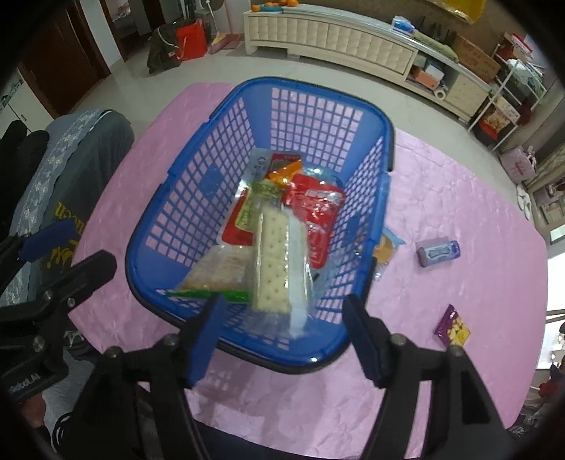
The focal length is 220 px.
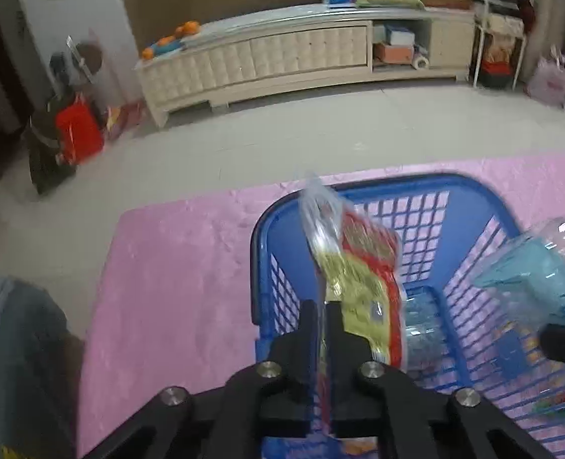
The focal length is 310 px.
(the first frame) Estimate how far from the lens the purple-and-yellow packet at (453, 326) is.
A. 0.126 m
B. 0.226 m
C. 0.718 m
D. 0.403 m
B.
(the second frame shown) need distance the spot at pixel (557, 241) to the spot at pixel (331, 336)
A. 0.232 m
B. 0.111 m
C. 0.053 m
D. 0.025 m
B.
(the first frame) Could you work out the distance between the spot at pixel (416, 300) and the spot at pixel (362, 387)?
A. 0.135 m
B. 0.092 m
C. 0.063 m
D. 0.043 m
A.
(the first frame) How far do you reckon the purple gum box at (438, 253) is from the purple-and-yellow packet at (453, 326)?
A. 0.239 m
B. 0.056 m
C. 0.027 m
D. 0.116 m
D.
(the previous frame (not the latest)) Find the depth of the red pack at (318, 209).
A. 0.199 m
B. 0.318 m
A.
